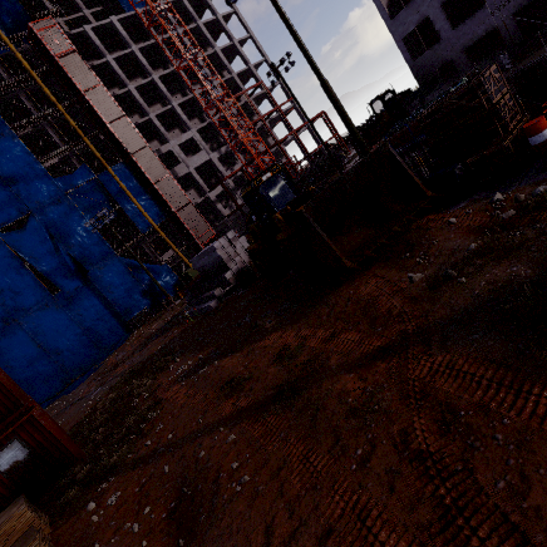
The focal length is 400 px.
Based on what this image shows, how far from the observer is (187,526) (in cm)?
707

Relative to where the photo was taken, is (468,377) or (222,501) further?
(222,501)

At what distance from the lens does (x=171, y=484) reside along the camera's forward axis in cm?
869

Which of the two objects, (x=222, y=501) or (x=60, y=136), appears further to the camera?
(x=60, y=136)

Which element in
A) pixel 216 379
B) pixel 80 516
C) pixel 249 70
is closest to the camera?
pixel 80 516

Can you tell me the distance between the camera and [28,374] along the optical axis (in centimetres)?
3853

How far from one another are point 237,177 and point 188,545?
59.9 metres

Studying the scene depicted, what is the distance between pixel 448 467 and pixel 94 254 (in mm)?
45638

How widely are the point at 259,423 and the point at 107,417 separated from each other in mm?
11424

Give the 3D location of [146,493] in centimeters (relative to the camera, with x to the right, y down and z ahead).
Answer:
(-303, 529, 911)

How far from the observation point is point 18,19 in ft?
164

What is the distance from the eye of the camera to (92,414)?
20.0 metres

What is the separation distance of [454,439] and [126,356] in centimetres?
3105

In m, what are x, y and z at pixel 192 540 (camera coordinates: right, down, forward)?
(-1.40, 4.63, 6.53)

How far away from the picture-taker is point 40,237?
138 ft

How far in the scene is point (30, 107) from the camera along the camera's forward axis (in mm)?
46295

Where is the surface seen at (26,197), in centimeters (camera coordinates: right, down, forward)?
(-2531, -750, 4230)

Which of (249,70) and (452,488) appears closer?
(452,488)

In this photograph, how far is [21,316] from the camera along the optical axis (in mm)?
39462

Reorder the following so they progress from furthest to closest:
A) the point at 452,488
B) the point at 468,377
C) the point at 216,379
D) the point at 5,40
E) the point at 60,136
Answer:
the point at 60,136, the point at 5,40, the point at 216,379, the point at 468,377, the point at 452,488

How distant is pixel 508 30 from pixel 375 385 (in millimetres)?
37550

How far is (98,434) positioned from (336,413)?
12471 millimetres

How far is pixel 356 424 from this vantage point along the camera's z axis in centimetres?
618
